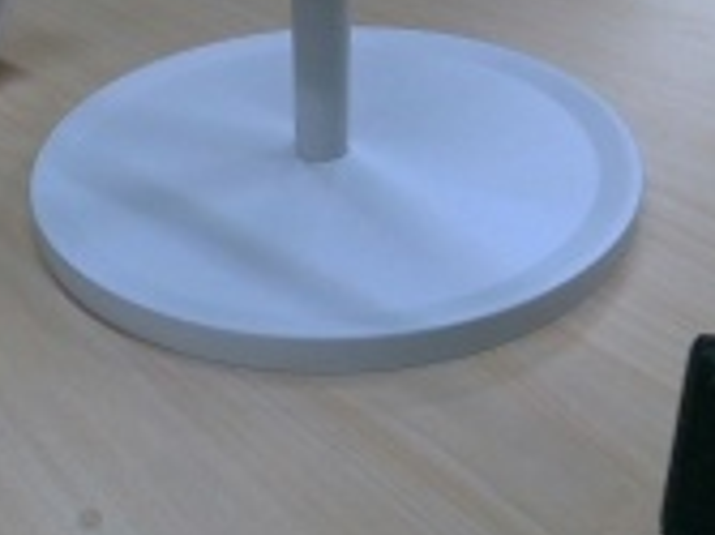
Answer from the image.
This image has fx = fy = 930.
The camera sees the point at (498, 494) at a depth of 22.8 cm.
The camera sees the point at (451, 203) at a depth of 30.9 cm.
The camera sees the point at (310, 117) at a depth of 32.2 cm.
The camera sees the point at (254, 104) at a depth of 36.3 cm.
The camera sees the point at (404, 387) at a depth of 25.6 cm.
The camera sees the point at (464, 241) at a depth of 29.2 cm.
